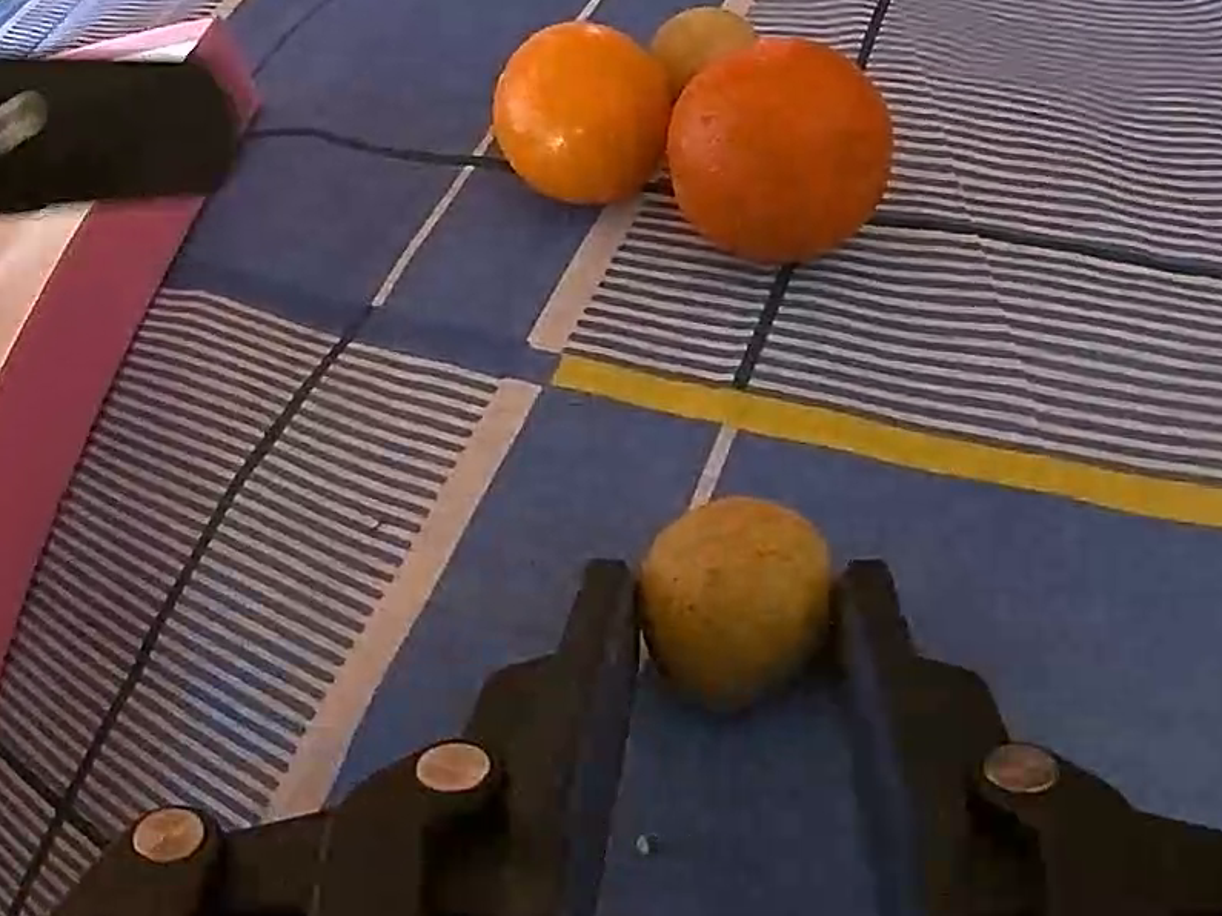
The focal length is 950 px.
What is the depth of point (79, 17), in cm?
30.2
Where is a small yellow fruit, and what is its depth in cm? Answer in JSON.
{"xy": [735, 597], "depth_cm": 11.1}
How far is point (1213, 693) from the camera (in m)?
0.110
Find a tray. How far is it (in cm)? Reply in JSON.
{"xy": [33, 340], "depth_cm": 14.5}
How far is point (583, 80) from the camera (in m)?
0.171
